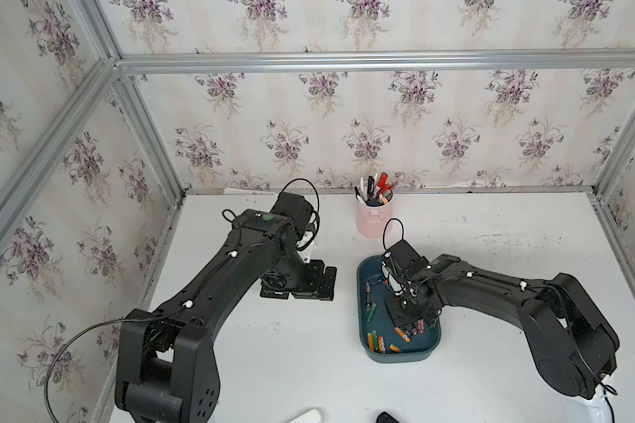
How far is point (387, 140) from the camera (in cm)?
116.0
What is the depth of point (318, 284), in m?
0.779
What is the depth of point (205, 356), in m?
0.469
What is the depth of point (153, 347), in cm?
50.9
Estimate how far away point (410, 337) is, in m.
0.944
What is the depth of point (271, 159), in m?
1.188
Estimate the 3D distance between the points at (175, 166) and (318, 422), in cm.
78.0
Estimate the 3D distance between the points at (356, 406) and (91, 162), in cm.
72.8
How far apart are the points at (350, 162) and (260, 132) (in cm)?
24.4
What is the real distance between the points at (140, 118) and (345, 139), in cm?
48.5
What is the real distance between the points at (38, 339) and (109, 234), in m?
0.271
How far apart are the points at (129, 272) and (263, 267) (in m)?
0.593
